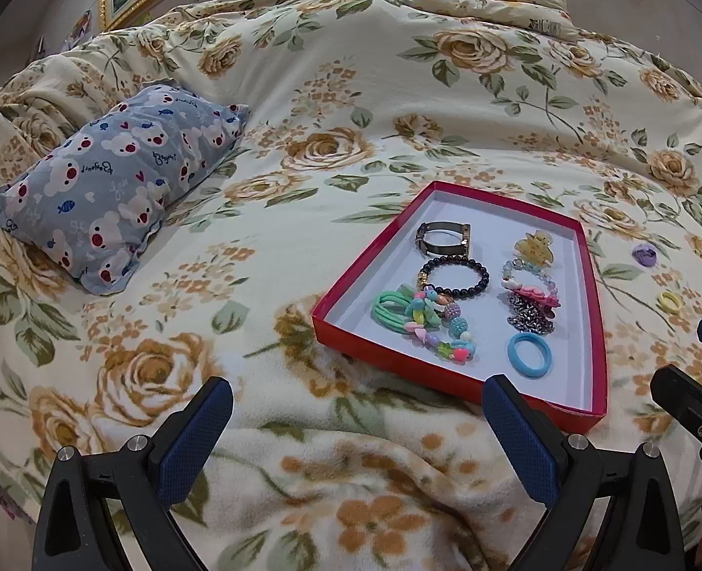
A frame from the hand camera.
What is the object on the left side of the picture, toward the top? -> It is a small blue-grey pillow with a cartoon print.
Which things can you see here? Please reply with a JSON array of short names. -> ["floral blanket", "cartoon-print pillow", "red-edged tray", "bracelets", "green hair ties", "blue ring-shaped band", "yellow hair clip", "purple round item", "gripper jaws"]
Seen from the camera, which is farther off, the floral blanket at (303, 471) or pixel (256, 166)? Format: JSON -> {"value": "pixel (256, 166)"}
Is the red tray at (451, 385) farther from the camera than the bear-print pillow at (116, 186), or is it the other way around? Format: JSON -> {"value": "bear-print pillow"}
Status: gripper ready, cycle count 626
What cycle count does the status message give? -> 626 cycles
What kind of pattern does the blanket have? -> It has a floral pattern of tan and orange-brown blooms with green leaves on a cream background.
